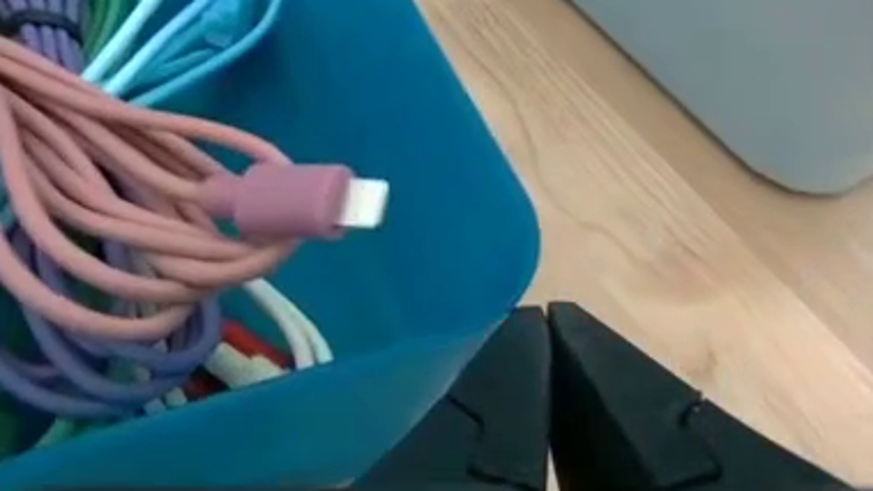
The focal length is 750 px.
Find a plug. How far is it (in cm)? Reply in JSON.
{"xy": [289, 201], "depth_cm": 11.3}
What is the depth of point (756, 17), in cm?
19.8
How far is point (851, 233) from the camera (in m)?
0.22
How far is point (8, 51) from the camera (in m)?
0.13
